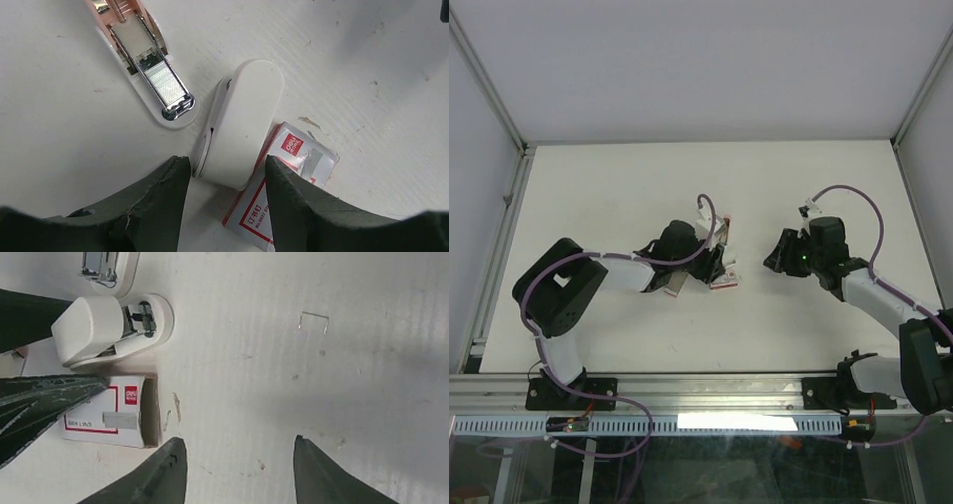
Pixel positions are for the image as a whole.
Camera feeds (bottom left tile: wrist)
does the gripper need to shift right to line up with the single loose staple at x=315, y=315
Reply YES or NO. YES.
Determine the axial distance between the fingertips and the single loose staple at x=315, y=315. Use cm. 6.3
